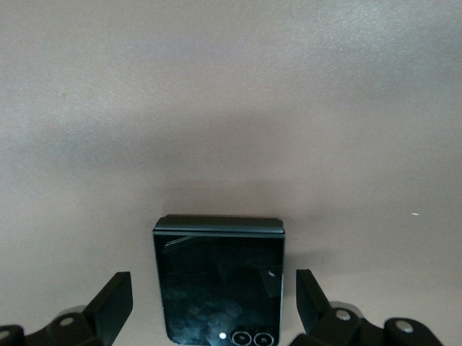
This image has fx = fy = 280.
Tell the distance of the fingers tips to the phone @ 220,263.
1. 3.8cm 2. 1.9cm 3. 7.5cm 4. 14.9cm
2
